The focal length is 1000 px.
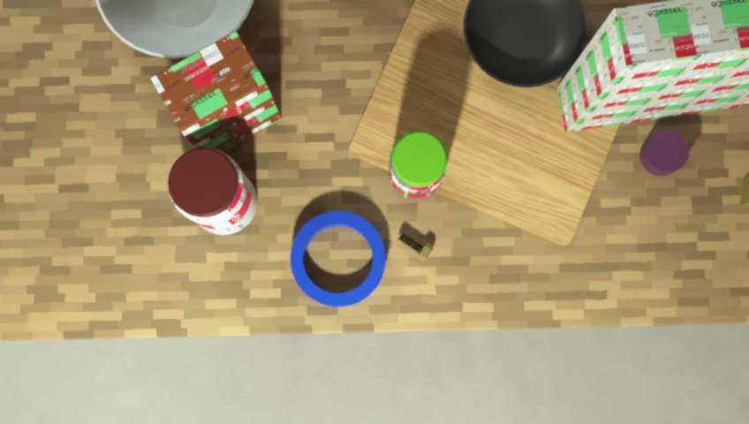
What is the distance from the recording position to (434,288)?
1.104m

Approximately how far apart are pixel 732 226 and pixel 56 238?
755 mm

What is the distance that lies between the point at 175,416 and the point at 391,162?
980 millimetres

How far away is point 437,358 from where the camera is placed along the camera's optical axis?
1.847 meters

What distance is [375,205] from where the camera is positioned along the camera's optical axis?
1.116 m

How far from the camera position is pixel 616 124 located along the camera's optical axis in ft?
3.688

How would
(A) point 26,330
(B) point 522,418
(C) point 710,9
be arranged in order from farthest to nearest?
(B) point 522,418, (A) point 26,330, (C) point 710,9

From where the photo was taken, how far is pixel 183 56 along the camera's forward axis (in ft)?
3.516

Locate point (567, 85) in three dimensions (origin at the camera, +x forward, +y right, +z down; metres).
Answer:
(1.077, 0.208, -0.137)

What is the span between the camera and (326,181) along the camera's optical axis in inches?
44.08

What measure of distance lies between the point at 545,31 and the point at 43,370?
118.4 cm

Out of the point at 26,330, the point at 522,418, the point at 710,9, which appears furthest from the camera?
the point at 522,418

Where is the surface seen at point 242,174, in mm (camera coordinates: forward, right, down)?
(1002, -133, -38)

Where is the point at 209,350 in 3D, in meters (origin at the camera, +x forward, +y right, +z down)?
(1.849, -0.305, 0.256)

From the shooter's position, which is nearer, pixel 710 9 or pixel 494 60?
pixel 710 9

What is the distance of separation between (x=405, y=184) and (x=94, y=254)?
14.19 inches

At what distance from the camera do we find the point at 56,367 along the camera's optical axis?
1.845 m

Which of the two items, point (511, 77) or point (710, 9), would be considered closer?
point (710, 9)

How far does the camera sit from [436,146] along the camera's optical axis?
40.29 inches

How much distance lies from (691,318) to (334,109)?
0.460 metres

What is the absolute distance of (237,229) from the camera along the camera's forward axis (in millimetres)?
1089

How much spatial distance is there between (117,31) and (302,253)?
313mm
